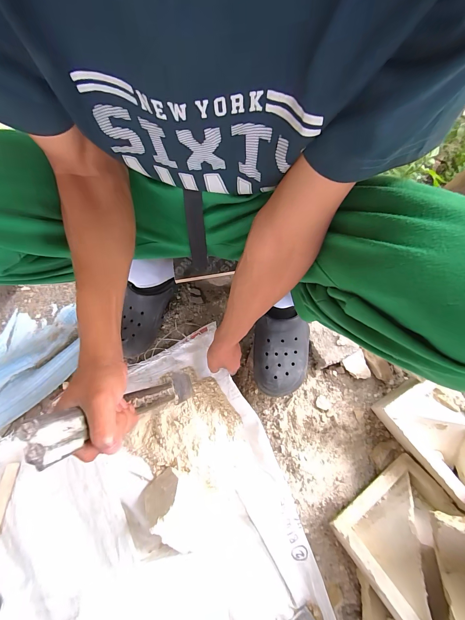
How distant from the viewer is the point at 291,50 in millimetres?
164

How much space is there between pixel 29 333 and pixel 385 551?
85.4 cm

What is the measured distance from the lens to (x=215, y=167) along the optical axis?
0.281m

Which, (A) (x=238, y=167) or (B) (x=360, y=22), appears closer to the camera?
(B) (x=360, y=22)

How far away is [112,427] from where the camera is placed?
9.52 inches

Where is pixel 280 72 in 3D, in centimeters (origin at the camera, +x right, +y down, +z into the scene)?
(3.2, -15.8, 17.8)

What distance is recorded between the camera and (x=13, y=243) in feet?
1.067

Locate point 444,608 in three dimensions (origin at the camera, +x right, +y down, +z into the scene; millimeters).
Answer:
(310, 437, 390)

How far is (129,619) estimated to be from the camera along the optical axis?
49.8 centimetres

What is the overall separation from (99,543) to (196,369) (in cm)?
38.1

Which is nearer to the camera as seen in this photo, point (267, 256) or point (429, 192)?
point (429, 192)

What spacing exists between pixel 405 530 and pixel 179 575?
1.410 ft

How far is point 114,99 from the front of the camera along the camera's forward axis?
0.229 meters

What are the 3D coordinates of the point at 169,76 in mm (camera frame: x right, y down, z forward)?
(-44, -163, 186)

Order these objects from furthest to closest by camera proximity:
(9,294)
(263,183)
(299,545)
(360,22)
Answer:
(9,294)
(299,545)
(263,183)
(360,22)

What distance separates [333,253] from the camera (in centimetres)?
26.9

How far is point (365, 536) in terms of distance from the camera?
1.626 ft

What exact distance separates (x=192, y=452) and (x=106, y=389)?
0.386 meters

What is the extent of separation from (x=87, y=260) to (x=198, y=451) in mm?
448

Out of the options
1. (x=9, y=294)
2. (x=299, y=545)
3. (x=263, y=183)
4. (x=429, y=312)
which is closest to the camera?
(x=429, y=312)

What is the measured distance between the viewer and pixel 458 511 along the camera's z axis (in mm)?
458

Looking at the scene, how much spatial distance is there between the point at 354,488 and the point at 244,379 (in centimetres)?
30.6

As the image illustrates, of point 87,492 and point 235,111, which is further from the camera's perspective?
point 87,492
